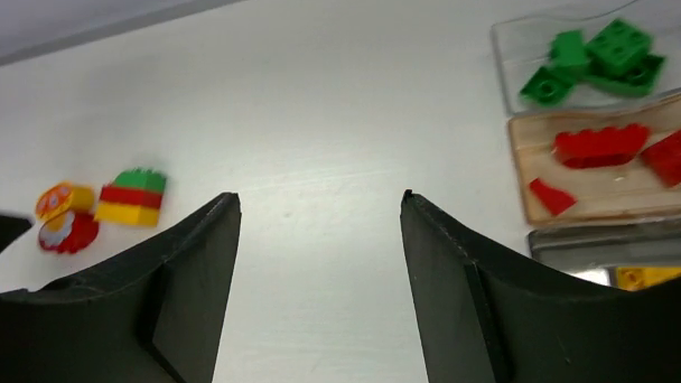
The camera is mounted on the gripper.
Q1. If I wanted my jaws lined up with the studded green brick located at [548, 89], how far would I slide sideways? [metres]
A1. right: 0.190

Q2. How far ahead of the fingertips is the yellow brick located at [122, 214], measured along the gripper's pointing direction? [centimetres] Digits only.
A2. 17.0

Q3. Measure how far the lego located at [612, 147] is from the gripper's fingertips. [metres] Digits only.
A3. 0.278

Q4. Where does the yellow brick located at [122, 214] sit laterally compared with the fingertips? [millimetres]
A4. left: 215

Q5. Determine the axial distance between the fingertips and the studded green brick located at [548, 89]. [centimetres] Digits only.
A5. 19.2

